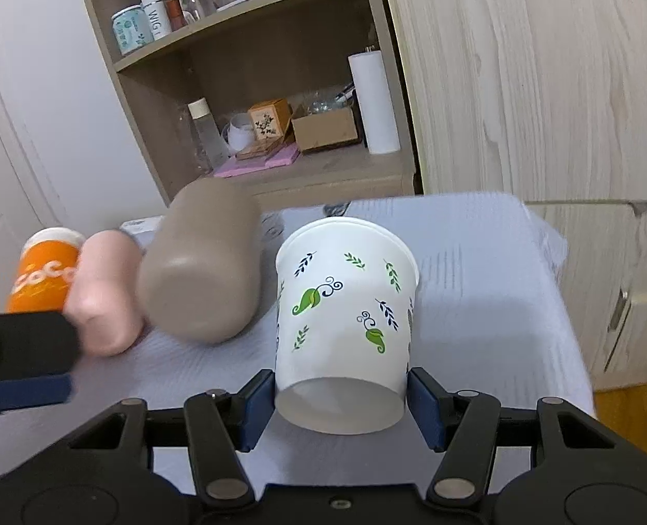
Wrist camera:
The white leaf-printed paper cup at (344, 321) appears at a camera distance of 0.13 meters.
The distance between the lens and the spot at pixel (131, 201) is 1.21 meters.
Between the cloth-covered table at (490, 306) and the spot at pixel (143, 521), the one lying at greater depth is the cloth-covered table at (490, 306).
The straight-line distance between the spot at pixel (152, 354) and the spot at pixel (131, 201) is 1.15 meters.
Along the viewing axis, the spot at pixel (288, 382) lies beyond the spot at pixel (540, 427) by 0.05 meters.
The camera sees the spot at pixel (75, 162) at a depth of 1.15 meters.
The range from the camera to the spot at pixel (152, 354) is 0.24 meters.
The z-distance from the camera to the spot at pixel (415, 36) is 0.41 meters.
